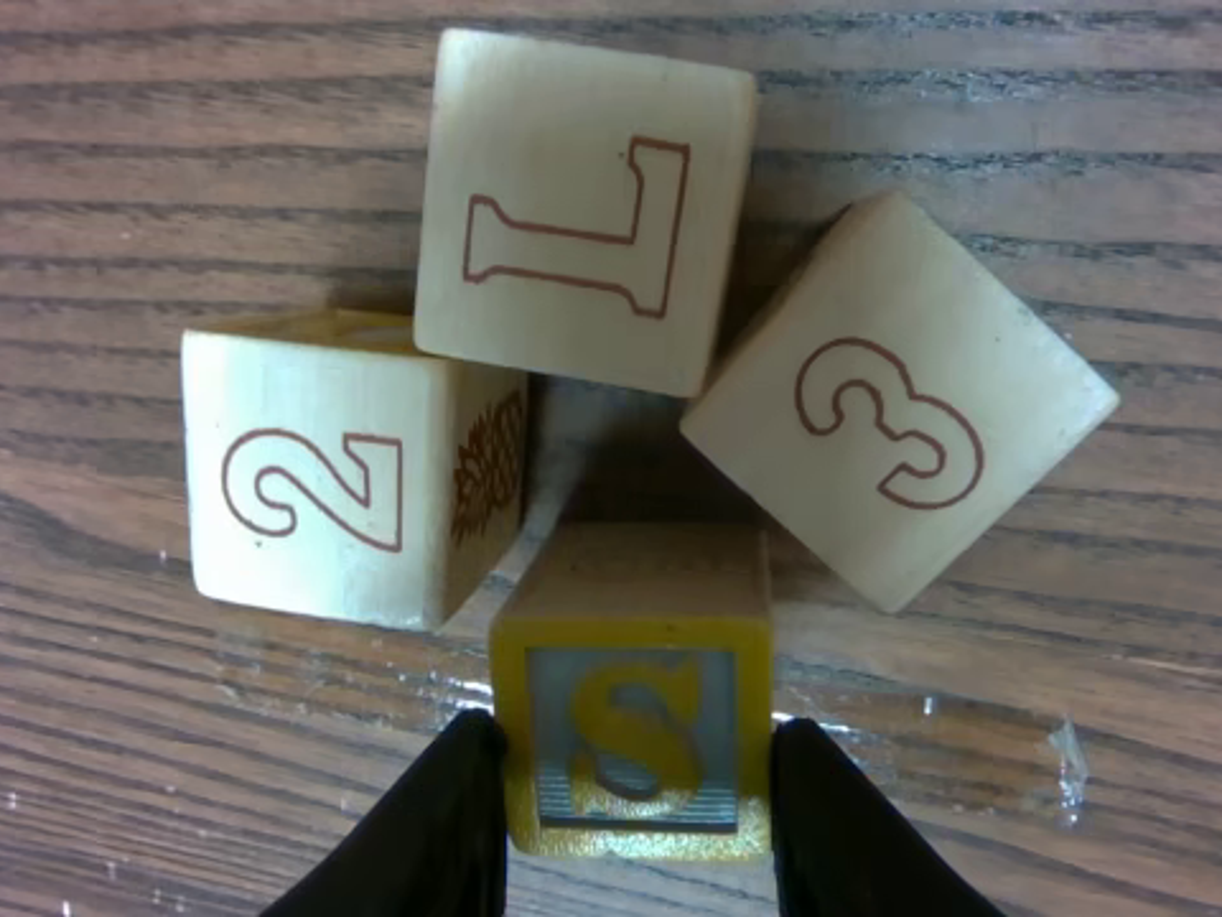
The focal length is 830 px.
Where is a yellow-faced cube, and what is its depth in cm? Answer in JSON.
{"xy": [630, 627], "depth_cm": 8.5}
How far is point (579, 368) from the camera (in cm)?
8.0
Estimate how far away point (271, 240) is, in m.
0.112
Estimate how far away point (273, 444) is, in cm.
8.6
